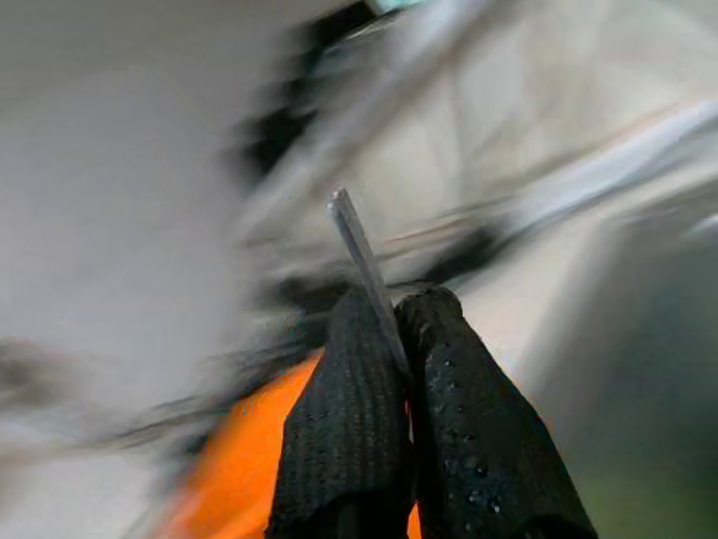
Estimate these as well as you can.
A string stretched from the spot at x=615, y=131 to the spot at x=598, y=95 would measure 37 mm.
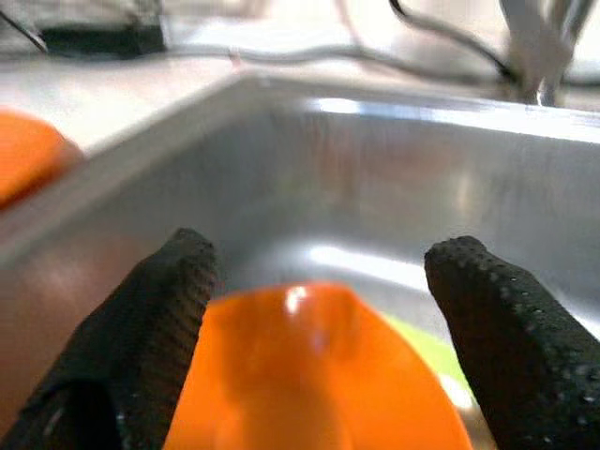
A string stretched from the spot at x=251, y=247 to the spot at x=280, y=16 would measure 259 mm.
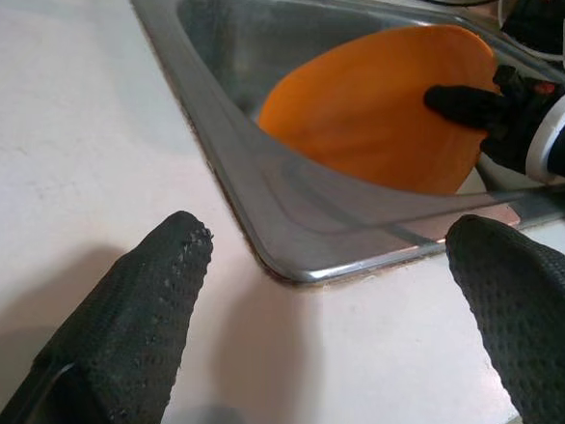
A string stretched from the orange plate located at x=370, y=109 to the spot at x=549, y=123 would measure 124 mm.
